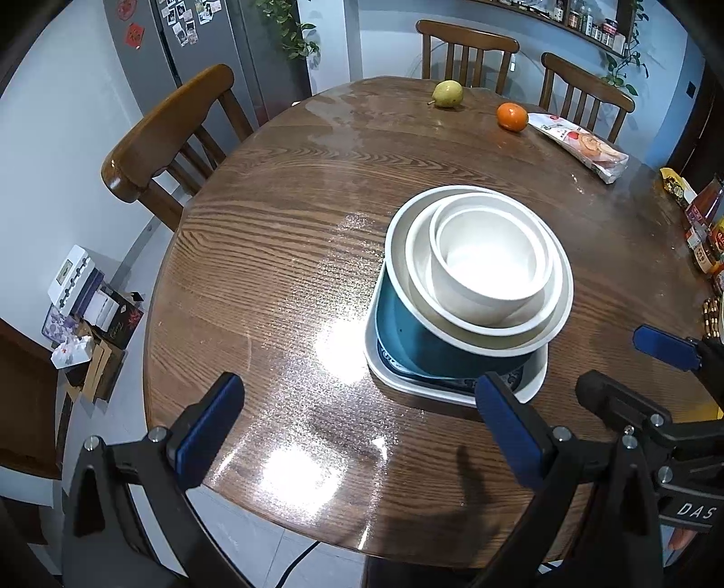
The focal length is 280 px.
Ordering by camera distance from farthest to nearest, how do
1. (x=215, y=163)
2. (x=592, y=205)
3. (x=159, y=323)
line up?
(x=215, y=163)
(x=592, y=205)
(x=159, y=323)

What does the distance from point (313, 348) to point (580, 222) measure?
1.196 ft

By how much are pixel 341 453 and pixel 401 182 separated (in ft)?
0.95

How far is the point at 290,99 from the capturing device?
112.3 centimetres

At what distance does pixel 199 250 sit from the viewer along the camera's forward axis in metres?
0.28

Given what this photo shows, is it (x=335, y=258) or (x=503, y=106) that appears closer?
(x=335, y=258)

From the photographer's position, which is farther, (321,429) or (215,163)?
(215,163)

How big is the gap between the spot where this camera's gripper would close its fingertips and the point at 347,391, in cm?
8.3

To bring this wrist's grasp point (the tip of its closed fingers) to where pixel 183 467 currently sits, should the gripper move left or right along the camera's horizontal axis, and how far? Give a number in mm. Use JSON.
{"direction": "left", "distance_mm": 52}

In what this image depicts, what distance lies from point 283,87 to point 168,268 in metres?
1.25

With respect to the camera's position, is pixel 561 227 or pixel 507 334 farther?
pixel 561 227

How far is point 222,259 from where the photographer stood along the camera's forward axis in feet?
0.89

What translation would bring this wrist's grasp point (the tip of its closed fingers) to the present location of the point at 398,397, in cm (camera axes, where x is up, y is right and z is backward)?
(-4.2, 2.7, -6.8)

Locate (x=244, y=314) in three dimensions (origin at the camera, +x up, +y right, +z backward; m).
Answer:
(-0.017, -0.110, -0.238)

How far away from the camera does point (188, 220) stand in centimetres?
30.7

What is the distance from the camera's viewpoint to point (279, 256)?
0.27m

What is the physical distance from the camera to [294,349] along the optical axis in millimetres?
221

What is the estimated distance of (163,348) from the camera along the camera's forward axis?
0.22 metres

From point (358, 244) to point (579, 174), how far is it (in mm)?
412

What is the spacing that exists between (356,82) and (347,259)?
0.54 m

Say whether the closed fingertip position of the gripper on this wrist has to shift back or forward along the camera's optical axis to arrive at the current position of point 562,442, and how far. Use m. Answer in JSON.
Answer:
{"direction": "back", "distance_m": 0.073}

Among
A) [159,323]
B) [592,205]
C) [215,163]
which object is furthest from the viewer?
[215,163]

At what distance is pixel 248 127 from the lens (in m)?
0.53

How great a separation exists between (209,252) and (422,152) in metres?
0.30

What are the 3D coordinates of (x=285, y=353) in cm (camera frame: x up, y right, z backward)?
(-4.7, -6.4, -21.9)

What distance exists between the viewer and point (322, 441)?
185mm

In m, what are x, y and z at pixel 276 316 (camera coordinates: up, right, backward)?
(-0.018, -0.077, -0.235)
